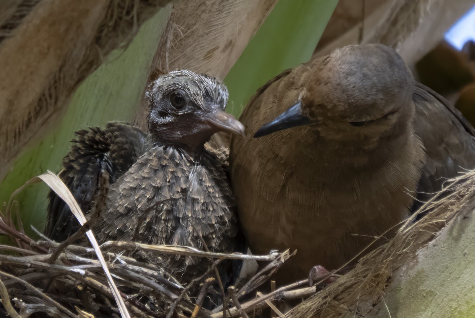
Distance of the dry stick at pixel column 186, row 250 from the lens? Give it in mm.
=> Roughly 228 millimeters.
